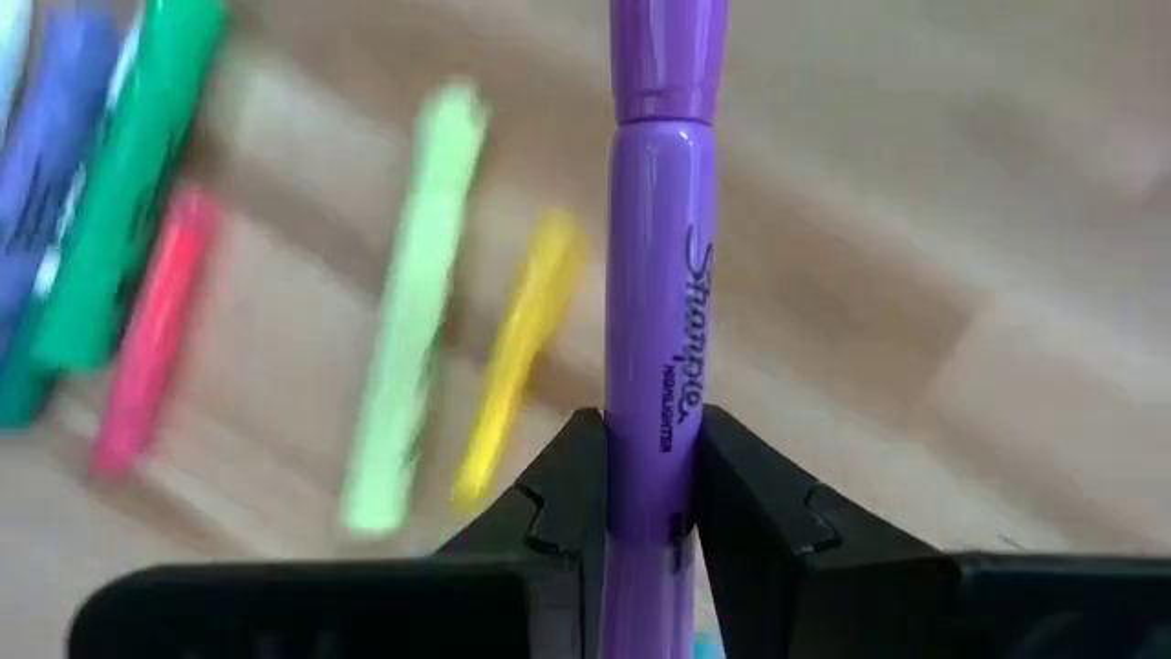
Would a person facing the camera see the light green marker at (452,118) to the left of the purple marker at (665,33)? no
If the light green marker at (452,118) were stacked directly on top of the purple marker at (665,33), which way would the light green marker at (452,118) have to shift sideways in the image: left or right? right
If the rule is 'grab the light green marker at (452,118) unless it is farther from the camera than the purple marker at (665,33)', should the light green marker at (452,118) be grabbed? no
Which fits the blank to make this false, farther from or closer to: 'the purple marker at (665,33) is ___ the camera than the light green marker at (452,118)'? farther from
